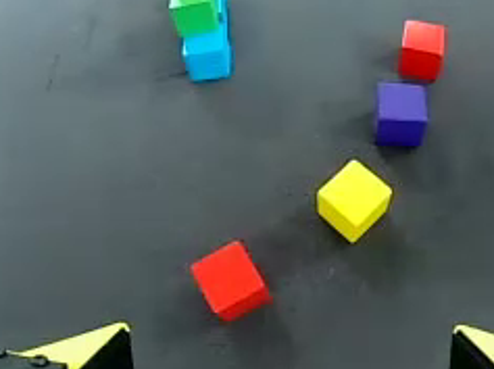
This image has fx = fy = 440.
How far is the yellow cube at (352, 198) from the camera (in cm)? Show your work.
Physical span ~ 3.4 cm
Edge pixels: (331, 177), (374, 219)
Span in the image = sqrt((374 - 331)**2 + (219 - 177)**2) = 60 px
Depth = focal length * physical span / span in the image = 440 * 3.4 / 60 = 24.9 cm
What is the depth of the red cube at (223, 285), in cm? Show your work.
Physical span ~ 3.1 cm
Edge pixels: (204, 297), (255, 268)
Span in the image = sqrt((255 - 204)**2 + (297 - 268)**2) = 59 px
Depth = focal length * physical span / span in the image = 440 * 3.1 / 59 = 23.1 cm
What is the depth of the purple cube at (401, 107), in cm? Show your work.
Physical span ~ 3.9 cm
Edge pixels: (401, 84), (401, 144)
Span in the image = 144 - 84 = 60 px
Depth = focal length * physical span / span in the image = 440 * 3.9 / 60 = 28.6 cm
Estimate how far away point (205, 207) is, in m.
0.276
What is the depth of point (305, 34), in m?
0.343
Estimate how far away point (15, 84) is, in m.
0.348
